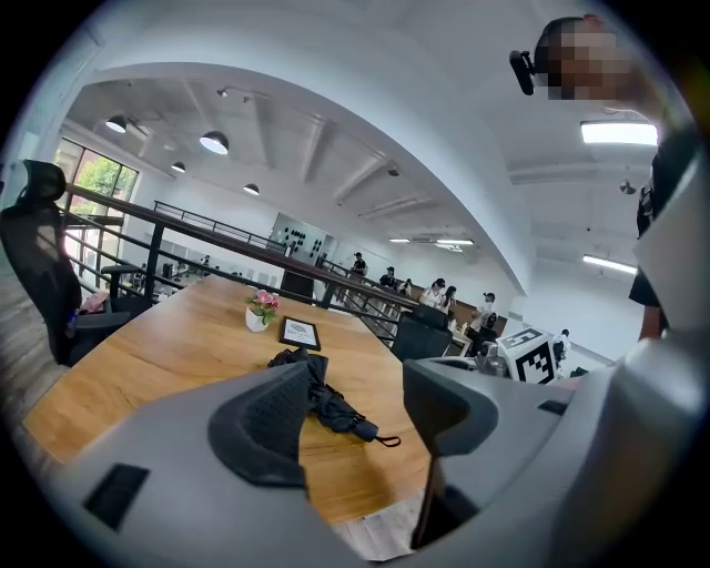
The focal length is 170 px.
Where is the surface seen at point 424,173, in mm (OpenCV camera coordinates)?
(631, -995, 1312)

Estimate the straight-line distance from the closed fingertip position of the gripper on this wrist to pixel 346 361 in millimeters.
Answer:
538

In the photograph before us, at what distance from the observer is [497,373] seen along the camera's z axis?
16.0 centimetres

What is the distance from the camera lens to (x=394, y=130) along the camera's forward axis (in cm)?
105.3

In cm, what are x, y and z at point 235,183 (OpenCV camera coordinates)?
(-376.7, -311.4, 416.5)

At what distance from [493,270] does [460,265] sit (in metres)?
0.931

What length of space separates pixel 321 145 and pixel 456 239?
4249 mm

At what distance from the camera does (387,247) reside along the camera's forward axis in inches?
215.53

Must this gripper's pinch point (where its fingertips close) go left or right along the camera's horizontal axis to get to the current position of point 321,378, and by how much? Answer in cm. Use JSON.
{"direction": "left", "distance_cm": 8.2}

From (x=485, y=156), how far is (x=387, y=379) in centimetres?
280.4

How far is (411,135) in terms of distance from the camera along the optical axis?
1123mm

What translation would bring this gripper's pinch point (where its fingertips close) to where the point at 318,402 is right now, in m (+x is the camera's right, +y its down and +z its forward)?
(-0.084, 0.198, 0.192)

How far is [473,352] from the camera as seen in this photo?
6.742 ft

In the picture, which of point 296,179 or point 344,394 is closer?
point 344,394

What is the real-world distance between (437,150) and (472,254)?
4079 millimetres

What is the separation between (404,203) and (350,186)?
1645mm

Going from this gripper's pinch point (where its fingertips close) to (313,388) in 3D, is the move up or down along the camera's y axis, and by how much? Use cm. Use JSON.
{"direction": "down", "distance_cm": 16.8}

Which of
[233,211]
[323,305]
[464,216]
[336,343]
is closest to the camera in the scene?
[336,343]

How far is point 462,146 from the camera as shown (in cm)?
140.6

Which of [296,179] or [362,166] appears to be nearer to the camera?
[362,166]

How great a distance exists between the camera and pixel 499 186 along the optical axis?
71.15 inches

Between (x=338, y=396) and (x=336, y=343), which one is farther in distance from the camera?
(x=336, y=343)

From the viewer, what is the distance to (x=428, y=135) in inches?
47.41

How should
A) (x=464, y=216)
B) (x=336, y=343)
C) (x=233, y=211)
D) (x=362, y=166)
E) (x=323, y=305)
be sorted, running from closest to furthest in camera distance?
(x=336, y=343)
(x=323, y=305)
(x=464, y=216)
(x=362, y=166)
(x=233, y=211)

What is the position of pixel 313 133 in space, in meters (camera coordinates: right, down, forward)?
(-0.906, -3.220, 2.863)

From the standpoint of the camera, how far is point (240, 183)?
4218mm

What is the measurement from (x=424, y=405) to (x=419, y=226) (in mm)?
5498
